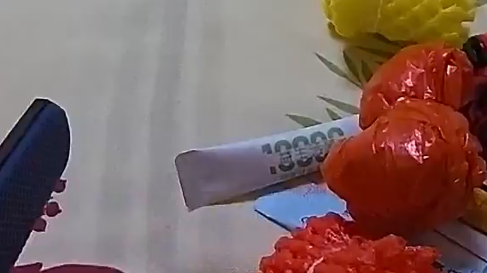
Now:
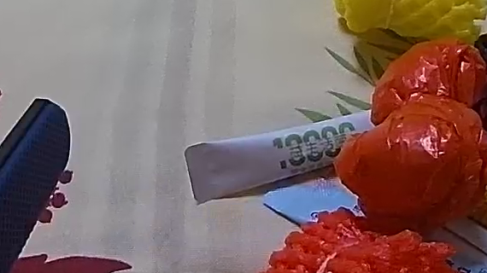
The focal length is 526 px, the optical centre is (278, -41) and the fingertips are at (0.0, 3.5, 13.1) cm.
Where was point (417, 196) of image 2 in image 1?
[403, 200]
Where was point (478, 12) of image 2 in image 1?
[466, 14]
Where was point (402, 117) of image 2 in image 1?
[388, 121]
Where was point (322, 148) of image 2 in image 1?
[311, 153]
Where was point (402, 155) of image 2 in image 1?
[387, 160]
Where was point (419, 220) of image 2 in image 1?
[407, 223]
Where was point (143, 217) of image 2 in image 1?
[135, 223]
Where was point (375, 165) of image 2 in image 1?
[361, 170]
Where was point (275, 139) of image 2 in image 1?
[264, 145]
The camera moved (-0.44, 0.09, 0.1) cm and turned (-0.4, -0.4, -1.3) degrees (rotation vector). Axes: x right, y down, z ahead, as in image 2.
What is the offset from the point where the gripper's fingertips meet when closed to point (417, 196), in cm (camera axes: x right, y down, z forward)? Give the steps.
Same point in image 1: (403, 200)
Lens distortion: too large to triangulate
Depth by eye ≈ 13.8 cm
Right of the camera ≈ 4.0 cm
Down from the camera ≈ 6.9 cm
Offset = (right, down, depth) − fingertips = (4.0, 6.9, 13.8) − (0.0, 3.5, 13.1) = (4.0, 3.4, 0.7) cm
Between the fingers? no
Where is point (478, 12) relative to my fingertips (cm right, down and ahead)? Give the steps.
Same point in image 1: (466, 14)
Lens distortion: too large to triangulate
Depth by eye ≈ 22.5 cm
Right of the camera ≈ 9.0 cm
Down from the camera ≈ 2.4 cm
Offset = (right, down, depth) − fingertips = (9.0, 2.4, 22.5) − (0.0, 3.5, 13.1) = (9.0, -1.1, 9.4) cm
Between the fingers? no
